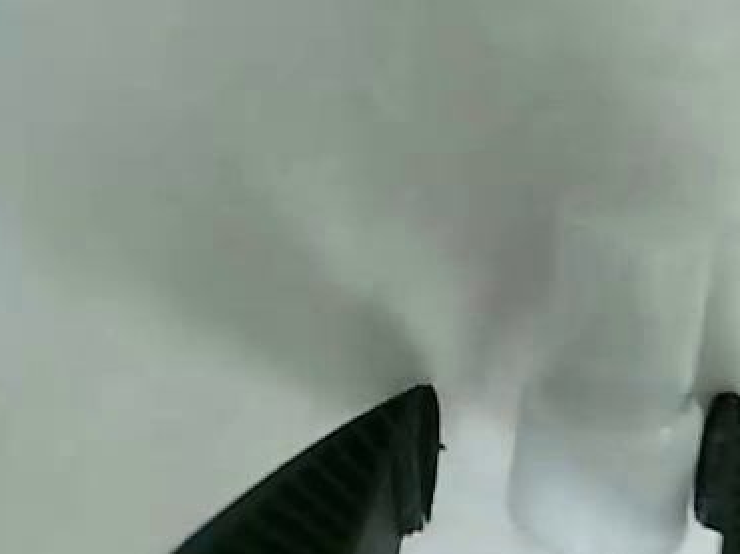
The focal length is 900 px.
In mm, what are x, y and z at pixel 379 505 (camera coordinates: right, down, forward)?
(1, 28, 109)

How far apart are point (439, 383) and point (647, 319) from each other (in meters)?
0.029

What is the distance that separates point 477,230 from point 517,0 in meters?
0.028

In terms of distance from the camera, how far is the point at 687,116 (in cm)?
10.3

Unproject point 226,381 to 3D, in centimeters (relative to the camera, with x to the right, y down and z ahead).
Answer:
(-1.9, 1.4, 12.5)

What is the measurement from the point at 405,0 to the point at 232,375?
0.055 m

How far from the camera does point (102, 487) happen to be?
13.6 cm

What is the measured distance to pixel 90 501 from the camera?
138mm

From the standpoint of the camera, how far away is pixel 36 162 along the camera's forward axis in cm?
11.4

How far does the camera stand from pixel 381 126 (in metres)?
0.106

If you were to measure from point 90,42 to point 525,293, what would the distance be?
59mm

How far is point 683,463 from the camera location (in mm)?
119

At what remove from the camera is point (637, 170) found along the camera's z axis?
10.6 cm

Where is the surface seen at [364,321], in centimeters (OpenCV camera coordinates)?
(-0.1, 0.6, 11.9)

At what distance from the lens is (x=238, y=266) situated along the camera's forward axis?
0.117 m

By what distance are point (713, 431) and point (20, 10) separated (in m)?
0.099

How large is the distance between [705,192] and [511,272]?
0.026m

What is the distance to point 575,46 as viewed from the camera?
99mm
